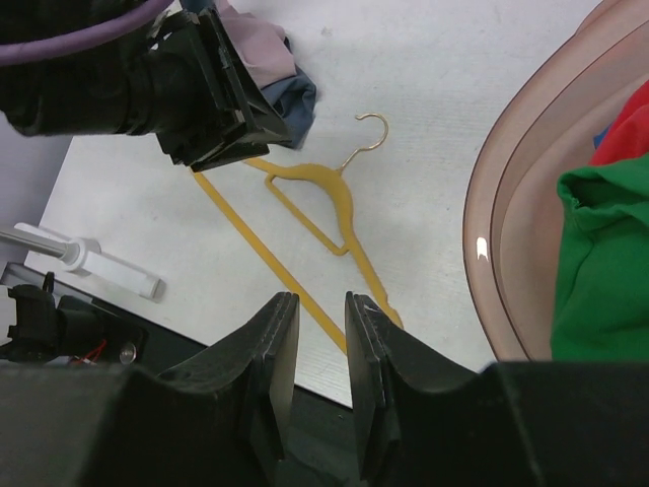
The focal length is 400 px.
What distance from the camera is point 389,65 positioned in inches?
18.91

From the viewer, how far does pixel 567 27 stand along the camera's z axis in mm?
402

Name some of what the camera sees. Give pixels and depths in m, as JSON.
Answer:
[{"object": "translucent pink basket", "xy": [498, 202], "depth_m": 0.302}]

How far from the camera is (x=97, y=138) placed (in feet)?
2.292

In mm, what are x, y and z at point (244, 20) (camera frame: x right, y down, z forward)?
(-105, -301, 539)

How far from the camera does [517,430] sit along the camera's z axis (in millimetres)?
31

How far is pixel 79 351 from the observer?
0.534 meters

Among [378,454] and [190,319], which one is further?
[190,319]

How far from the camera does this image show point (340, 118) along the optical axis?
0.492m

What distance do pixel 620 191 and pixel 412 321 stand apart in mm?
212

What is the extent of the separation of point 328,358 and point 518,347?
0.208 metres

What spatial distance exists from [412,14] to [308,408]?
47.5 centimetres

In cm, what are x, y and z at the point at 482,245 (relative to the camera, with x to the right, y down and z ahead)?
(11.7, 0.2, 29.2)

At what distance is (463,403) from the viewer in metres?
0.041

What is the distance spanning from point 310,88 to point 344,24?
109 mm

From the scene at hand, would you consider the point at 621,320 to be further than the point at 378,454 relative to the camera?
Yes

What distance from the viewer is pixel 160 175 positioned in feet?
1.988

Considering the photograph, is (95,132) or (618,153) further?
(618,153)
